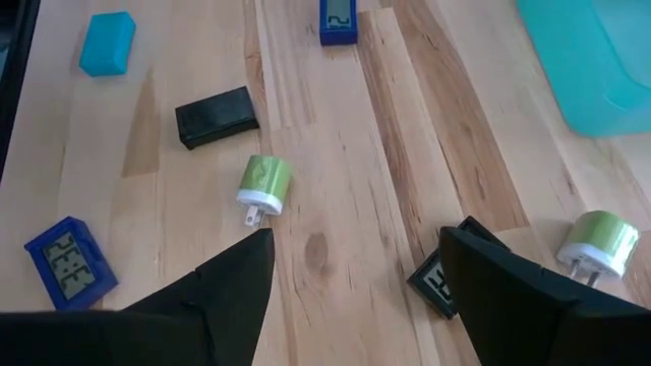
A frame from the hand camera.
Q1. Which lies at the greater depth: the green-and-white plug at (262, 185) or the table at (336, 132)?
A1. table

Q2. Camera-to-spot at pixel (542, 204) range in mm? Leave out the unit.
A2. 240

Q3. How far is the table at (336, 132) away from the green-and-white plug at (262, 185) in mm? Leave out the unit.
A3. 81

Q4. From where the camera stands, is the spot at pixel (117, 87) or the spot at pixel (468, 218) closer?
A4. spot at pixel (468, 218)

